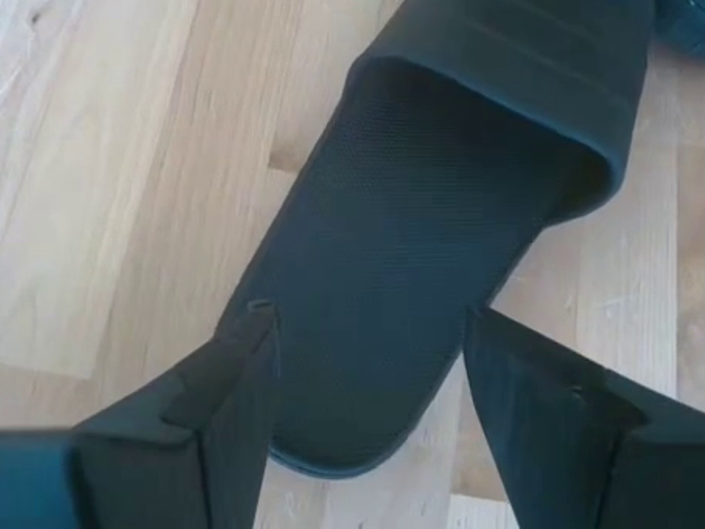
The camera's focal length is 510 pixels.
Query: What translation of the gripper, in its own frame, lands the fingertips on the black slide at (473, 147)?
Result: 1.9 in right / 0.9 in up / 4.4 in forward
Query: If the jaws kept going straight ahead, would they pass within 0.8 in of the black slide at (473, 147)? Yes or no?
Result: no
